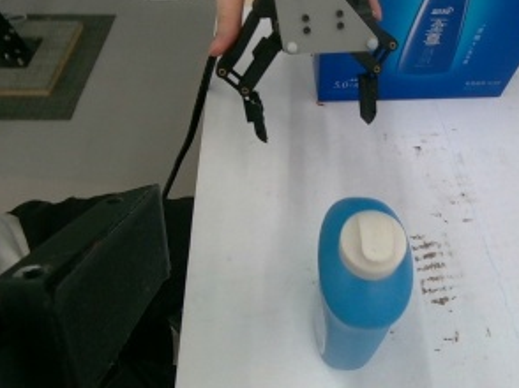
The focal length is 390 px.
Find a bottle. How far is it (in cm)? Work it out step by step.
Position in the image: (364, 291)
Edges: (320, 283), (412, 283)
Span in pixels = 412 - 320 = 92 px
Actual span ~ 4.8 cm
Depth = focal length * actual span / span in pixels = 390 * 4.8 / 92 = 20.3 cm
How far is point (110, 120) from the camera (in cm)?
131.3
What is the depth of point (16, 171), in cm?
119.7
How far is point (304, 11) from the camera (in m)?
0.234
